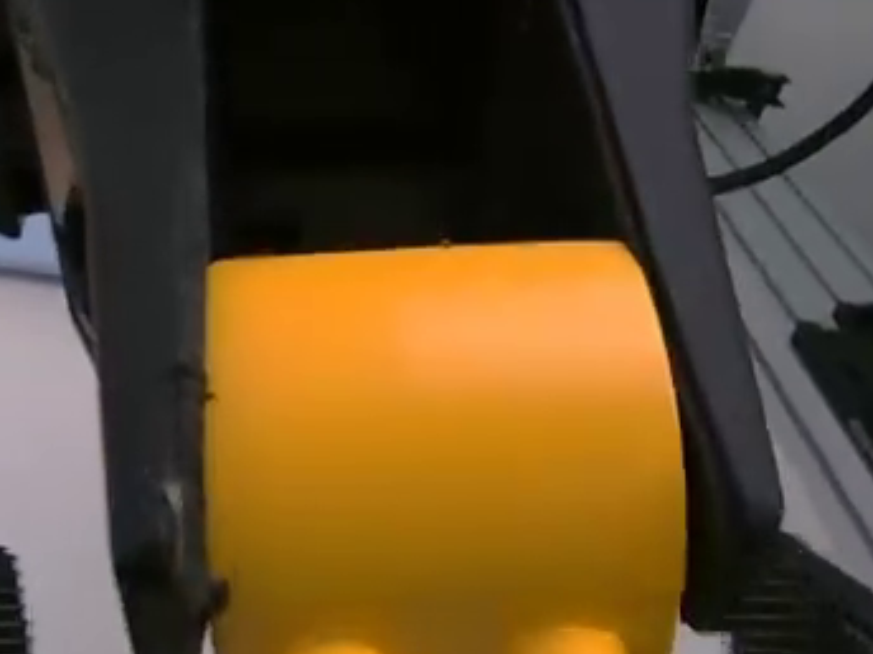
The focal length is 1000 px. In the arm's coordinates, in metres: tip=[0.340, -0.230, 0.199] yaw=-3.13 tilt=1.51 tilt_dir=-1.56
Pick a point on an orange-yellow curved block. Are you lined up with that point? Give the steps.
Orange-yellow curved block: pixel (442, 429)
Going straight down, the gripper lands at: (382, 594)
Gap right in the image ≈ -0.002 m
Gap up in the image ≈ -0.016 m, after correcting for the viewing angle (in raw pixels, the point is above the landing spot)
Image right, in the arm's axes = (cos(yaw), sin(yaw)) = (cos(-3.13), sin(-3.13)) = (-1.000, -0.012)
Image up, in the arm's axes = (-sin(yaw), cos(yaw)) = (0.012, -1.000)
Move = gap right * image right + gap up * image up = -0.002 * (-1.000, -0.012) + (-0.016) * (0.012, -1.000) = (0.002, 0.016) m
Target = tip + move = (0.340, -0.230) + (0.002, 0.016) = (0.342, -0.214) m
Length of the move = sqrt(0.002^2 + 0.016^2) = 0.016 m
Lined up (within 0.02 m)? 0.016 < 0.02, so yes
